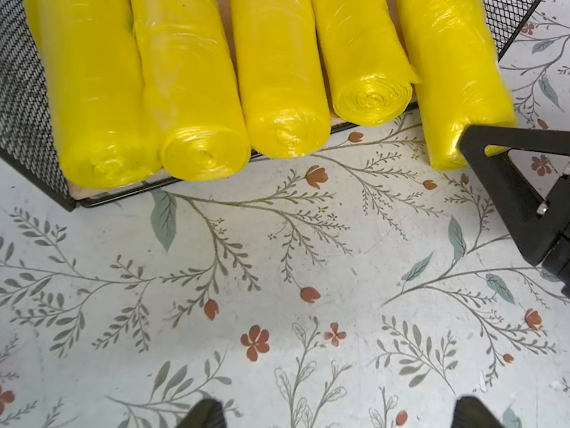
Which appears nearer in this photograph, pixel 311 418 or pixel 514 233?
pixel 514 233

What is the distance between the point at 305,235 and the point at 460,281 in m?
0.101

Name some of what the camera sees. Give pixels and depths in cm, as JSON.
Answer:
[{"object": "floral mat", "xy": [244, 310], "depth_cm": 21.7}]

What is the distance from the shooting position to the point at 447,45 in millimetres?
202

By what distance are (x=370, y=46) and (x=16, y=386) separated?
24.9 centimetres

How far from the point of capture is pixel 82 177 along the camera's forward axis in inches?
8.04

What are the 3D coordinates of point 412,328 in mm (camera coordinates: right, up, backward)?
(76, -64, -210)

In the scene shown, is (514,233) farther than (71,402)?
No

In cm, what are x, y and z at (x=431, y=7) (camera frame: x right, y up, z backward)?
(8.9, 11.8, -21.0)

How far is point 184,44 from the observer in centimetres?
20.1

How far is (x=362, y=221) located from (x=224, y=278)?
89 millimetres

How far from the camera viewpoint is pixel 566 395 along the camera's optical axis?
192 mm

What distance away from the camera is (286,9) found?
218mm

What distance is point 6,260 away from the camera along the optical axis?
0.762 ft

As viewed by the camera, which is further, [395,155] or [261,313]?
[395,155]

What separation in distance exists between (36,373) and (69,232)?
0.070 m

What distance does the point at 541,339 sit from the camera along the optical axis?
20.4 cm

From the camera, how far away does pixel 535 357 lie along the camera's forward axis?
200 millimetres
